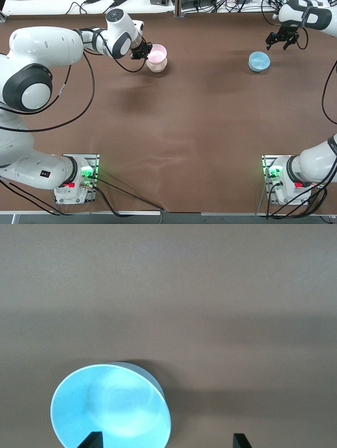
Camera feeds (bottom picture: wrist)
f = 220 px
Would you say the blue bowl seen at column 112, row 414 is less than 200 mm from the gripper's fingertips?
Yes
